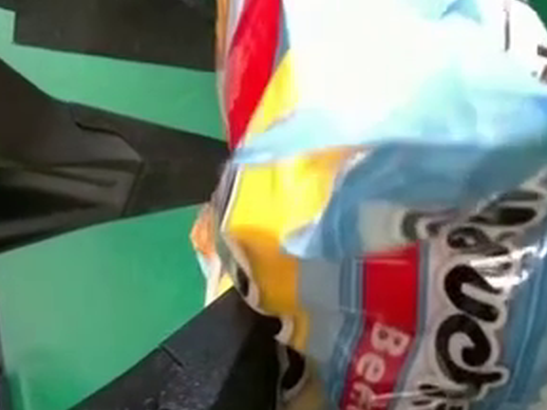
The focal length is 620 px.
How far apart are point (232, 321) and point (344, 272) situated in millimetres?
22

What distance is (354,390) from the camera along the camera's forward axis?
0.251 ft

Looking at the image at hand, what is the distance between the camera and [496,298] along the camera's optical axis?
0.213 ft

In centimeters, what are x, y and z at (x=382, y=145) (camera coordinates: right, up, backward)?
(1.1, 0.6, -5.9)

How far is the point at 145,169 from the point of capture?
0.141 meters

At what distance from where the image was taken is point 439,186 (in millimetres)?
60

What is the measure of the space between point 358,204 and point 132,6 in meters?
0.129

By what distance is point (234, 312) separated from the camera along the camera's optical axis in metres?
0.086

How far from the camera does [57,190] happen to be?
13.9cm

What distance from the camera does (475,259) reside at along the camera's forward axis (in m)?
0.064

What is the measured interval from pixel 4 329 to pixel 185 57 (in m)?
0.273

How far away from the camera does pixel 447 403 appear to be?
0.074m

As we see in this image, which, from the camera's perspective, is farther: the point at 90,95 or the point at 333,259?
the point at 90,95

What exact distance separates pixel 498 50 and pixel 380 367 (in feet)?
0.126

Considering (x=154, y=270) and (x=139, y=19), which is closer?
(x=139, y=19)

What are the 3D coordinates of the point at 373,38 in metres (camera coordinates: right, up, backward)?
(0.012, 0.019, -0.070)

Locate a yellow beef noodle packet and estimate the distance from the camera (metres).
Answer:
(420, 221), 0.062 metres

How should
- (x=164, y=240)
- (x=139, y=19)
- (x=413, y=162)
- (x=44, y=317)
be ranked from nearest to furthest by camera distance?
(x=413, y=162) < (x=139, y=19) < (x=164, y=240) < (x=44, y=317)
